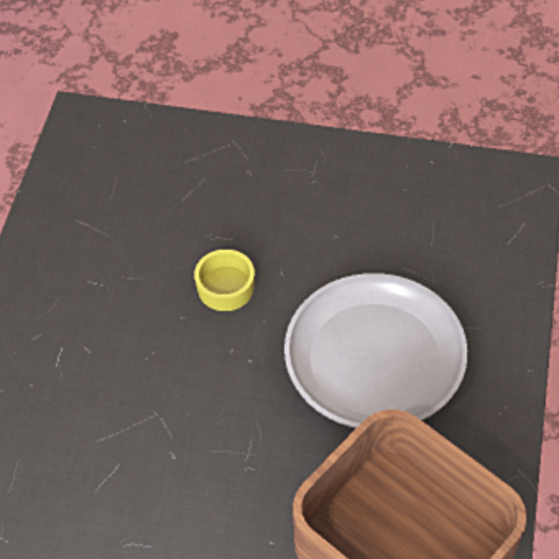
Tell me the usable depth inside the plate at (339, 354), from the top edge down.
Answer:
1.9 cm
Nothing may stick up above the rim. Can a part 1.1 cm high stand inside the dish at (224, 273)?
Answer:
yes
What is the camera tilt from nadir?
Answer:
35 degrees
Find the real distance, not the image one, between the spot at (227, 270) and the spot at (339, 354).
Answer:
15.9 cm
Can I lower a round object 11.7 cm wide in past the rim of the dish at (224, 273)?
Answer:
no
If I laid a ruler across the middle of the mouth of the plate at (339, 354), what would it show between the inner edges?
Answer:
17.4 cm
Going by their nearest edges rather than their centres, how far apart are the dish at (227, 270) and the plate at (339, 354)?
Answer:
5.8 cm
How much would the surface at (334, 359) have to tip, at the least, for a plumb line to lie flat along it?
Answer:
90 degrees
